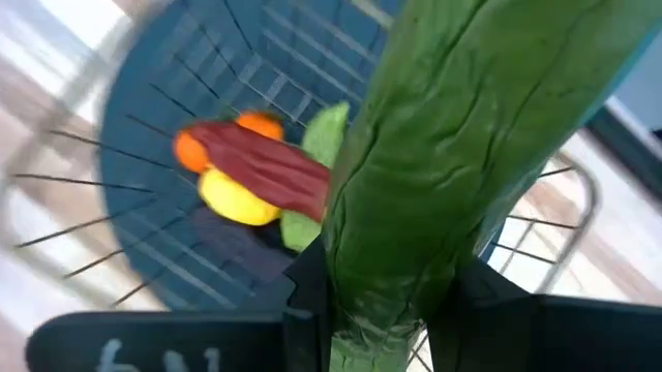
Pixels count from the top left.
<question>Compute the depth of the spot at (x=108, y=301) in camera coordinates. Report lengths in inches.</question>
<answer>11.5 in.</answer>
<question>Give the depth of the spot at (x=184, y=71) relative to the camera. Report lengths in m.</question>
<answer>0.298 m.</answer>
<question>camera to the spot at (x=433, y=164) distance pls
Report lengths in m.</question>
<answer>0.063 m.</answer>
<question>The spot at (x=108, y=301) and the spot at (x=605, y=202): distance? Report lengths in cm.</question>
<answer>48.2 cm.</answer>
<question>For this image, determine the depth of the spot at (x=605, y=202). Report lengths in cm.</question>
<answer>33.4 cm.</answer>
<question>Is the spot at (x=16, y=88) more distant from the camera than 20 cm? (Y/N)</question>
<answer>Y.</answer>
